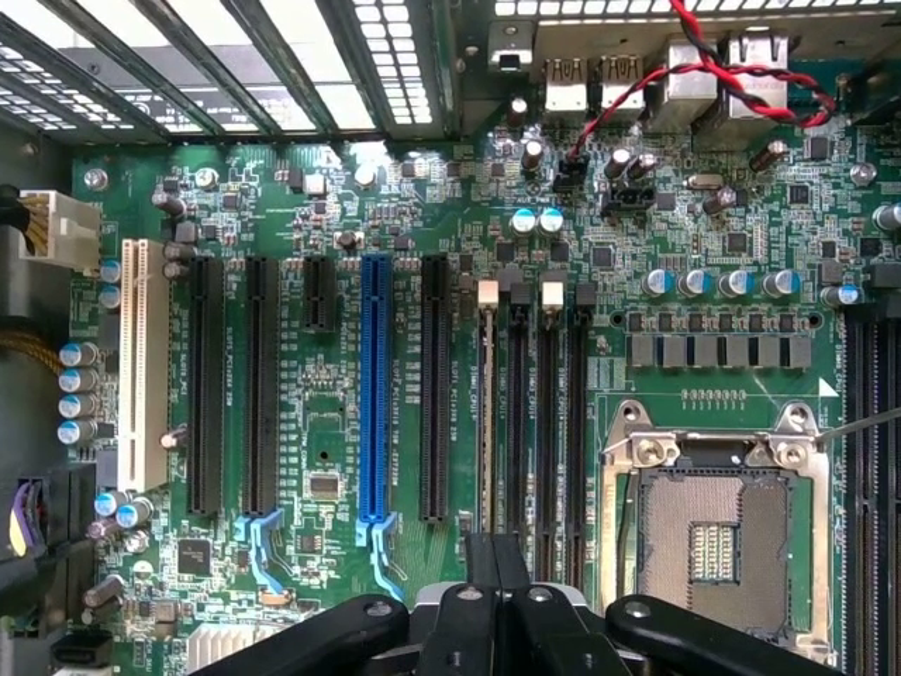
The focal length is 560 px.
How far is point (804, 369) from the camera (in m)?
0.188
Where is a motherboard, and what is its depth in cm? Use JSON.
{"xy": [376, 352], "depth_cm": 19.0}
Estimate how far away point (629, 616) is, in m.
0.097
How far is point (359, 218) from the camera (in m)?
0.198
